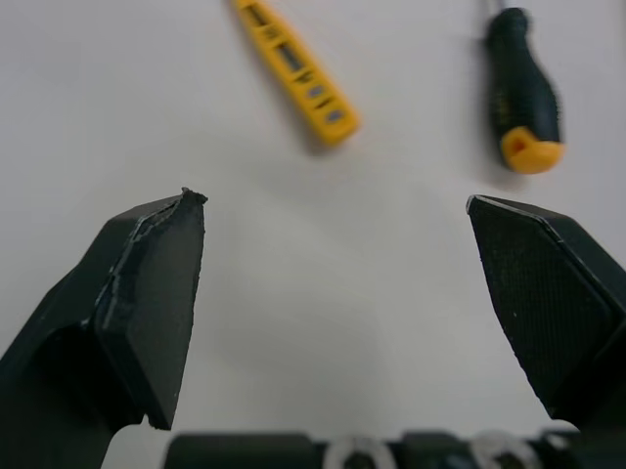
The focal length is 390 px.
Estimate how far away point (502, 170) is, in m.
0.169
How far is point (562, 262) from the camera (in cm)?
6.4
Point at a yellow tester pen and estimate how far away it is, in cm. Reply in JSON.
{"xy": [331, 116], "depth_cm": 16.4}
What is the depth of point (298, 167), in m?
0.159
